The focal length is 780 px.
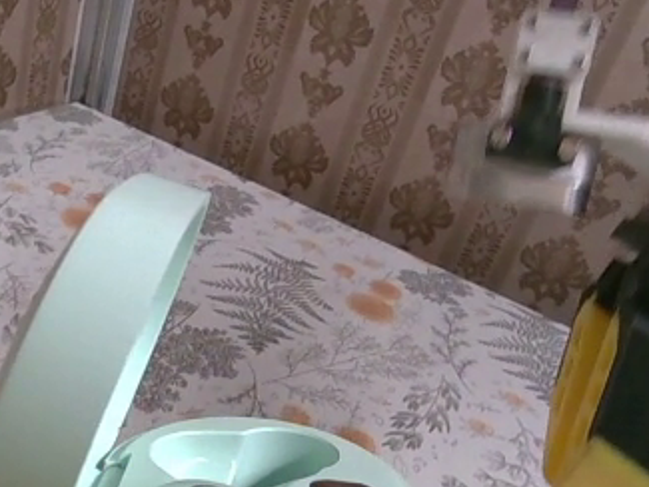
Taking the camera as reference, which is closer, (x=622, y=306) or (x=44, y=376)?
(x=44, y=376)

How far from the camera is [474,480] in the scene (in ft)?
1.578

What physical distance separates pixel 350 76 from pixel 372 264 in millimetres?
203

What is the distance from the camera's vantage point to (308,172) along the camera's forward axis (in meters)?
0.840

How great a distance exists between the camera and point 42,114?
0.772 metres

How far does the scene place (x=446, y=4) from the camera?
2.433ft

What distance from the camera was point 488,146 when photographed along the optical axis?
229 millimetres

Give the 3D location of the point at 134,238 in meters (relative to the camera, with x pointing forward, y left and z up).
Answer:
(0.068, 0.017, 0.000)

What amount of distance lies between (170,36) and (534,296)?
1.539 feet

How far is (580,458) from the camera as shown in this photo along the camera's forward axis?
0.746 feet

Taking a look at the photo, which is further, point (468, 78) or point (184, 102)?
point (184, 102)

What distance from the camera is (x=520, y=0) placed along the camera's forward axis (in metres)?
0.719

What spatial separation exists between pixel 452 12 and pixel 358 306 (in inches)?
11.64

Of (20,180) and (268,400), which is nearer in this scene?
(268,400)

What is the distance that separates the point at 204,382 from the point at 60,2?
0.510m

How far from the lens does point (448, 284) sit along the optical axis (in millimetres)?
720

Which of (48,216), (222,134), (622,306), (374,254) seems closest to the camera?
(622,306)

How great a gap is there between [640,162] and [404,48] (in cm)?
56.0

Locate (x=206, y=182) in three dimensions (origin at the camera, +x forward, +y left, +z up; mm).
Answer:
(754, 115, 58)

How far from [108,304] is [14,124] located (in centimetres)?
73.5

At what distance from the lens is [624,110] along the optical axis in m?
0.716

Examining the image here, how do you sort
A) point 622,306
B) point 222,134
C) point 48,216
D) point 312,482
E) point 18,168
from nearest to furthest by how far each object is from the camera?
1. point 312,482
2. point 622,306
3. point 48,216
4. point 18,168
5. point 222,134

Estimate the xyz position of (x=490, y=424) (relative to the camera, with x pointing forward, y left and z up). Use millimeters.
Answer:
(542, -113, -125)
